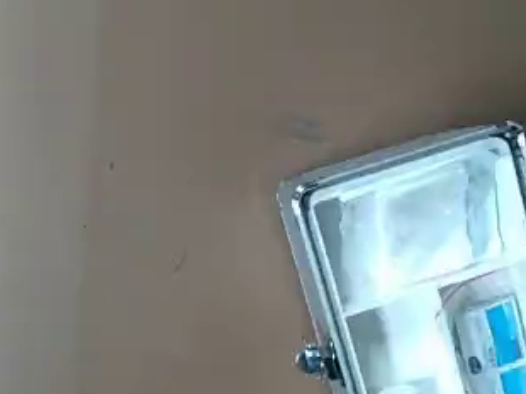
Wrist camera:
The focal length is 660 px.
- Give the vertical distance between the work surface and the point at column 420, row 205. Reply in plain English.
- Measured up from the work surface, the point at column 420, row 205 is at 10.9 cm.
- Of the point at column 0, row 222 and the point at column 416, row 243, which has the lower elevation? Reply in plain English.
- The one that's lower is the point at column 0, row 222.
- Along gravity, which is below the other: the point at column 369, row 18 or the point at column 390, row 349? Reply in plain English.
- The one that's lower is the point at column 369, row 18.
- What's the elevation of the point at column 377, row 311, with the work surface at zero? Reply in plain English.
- Measured up from the work surface, the point at column 377, row 311 is at 8.6 cm.
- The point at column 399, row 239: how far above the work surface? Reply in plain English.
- Relative to the work surface, the height of the point at column 399, row 239 is 10.3 cm.
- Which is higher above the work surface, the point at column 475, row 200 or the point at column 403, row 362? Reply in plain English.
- The one that's higher is the point at column 475, row 200.
